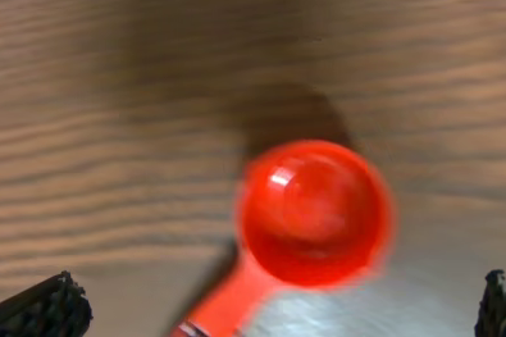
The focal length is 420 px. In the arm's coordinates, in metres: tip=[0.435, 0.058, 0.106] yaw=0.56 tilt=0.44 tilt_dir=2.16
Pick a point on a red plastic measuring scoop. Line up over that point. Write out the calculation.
Red plastic measuring scoop: pixel (315, 217)
Going straight down, the gripper lands at: (287, 223)
Error right in the image ≈ 0.014 m
Error up in the image ≈ 0.003 m
Image right, in the arm's axes = (cos(yaw), sin(yaw)) = (cos(0.56), sin(0.56)) = (0.847, 0.531)
Image up, in the arm's axes = (-sin(yaw), cos(yaw)) = (-0.531, 0.847)
Move = error right * image right + error up * image up = 0.014 * (0.847, 0.531) + 0.003 * (-0.531, 0.847) = (0.010, 0.010) m
New position = tip + move = (0.435, 0.058) + (0.010, 0.010) = (0.445, 0.068) m
Length of the move = sqrt(0.010^2 + 0.010^2) = 0.014 m
Lined up before the move (within 0.02 m)? 0.014 < 0.02, so yes
